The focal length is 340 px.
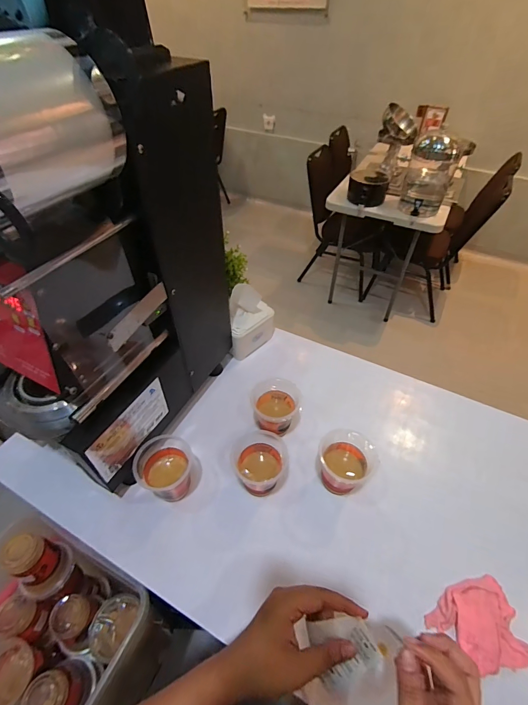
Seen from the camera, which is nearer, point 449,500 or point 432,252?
point 449,500

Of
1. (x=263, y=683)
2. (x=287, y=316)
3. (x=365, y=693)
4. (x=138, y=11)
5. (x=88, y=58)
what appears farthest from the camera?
(x=287, y=316)

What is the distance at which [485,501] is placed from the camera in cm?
59.9

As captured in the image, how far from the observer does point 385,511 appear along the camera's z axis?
1.884 ft

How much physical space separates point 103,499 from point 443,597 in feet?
1.86

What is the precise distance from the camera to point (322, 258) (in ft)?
8.34

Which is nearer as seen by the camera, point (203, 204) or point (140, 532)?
point (203, 204)

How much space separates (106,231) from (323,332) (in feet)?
5.81

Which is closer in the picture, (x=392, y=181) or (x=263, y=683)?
(x=263, y=683)

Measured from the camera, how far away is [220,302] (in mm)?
645

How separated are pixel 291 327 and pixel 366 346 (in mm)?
467

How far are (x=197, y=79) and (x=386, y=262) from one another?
2.37 metres

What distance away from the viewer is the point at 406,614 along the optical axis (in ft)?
1.58

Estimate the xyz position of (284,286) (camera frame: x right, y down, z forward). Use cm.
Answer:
(14.6, -46.8, 236.8)

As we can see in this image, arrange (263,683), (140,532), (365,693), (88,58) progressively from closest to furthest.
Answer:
(88,58) < (263,683) < (365,693) < (140,532)

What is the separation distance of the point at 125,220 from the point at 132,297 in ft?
0.35

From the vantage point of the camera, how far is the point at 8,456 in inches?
24.52

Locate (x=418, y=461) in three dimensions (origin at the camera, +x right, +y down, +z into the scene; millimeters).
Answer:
(293, 206, 639)

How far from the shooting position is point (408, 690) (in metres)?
0.28

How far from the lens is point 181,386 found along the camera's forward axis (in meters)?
0.63

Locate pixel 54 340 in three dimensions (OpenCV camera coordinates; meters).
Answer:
(-0.240, -0.014, 0.385)

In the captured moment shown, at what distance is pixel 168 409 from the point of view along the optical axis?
0.61 meters

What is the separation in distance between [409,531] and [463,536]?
3.60 inches
